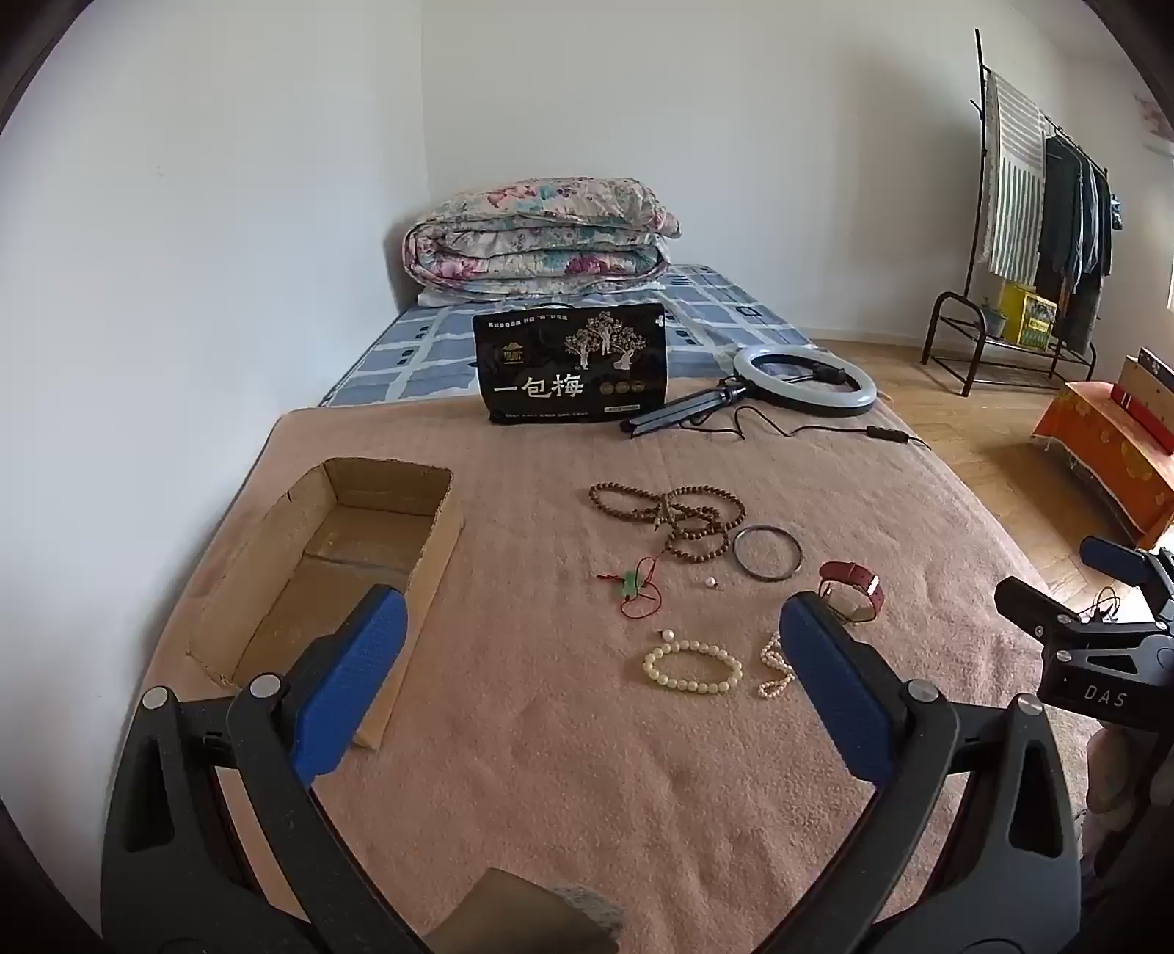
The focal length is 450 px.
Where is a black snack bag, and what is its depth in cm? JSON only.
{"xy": [548, 365], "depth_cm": 55.1}
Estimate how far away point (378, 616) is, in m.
0.09
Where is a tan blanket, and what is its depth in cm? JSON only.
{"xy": [532, 753], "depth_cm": 25.4}
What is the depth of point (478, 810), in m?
0.22
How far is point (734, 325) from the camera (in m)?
0.99
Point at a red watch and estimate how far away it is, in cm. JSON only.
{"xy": [833, 571], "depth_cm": 31.5}
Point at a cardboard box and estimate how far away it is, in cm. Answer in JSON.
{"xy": [356, 525], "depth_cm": 42.4}
